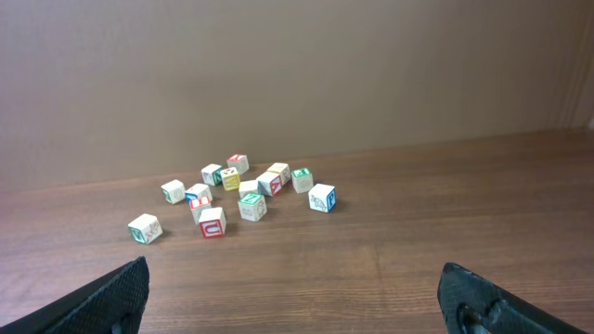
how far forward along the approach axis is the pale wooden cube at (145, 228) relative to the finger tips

28.3 cm.

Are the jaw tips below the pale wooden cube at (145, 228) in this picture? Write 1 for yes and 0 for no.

1.

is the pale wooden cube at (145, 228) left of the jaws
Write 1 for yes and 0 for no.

1

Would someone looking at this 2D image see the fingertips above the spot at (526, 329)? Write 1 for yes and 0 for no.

1.

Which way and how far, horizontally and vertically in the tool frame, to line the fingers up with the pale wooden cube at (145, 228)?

21.7 cm to the left, then 19.1 cm down.

